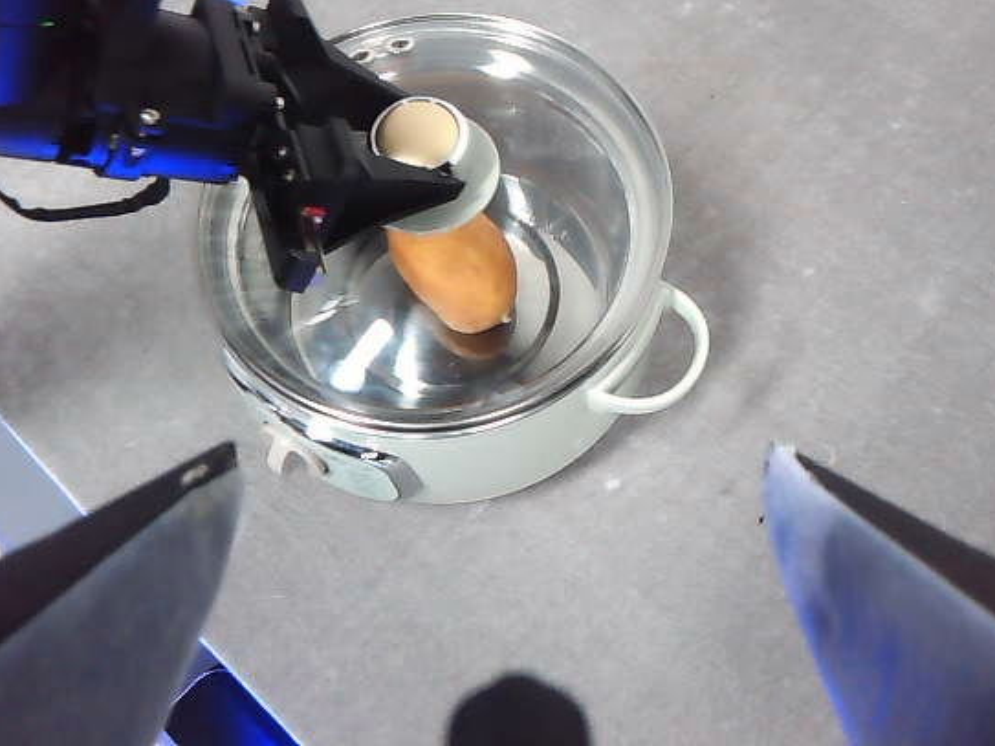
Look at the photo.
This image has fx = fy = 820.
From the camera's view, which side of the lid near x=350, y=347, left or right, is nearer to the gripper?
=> right
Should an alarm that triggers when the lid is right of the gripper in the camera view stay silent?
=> yes
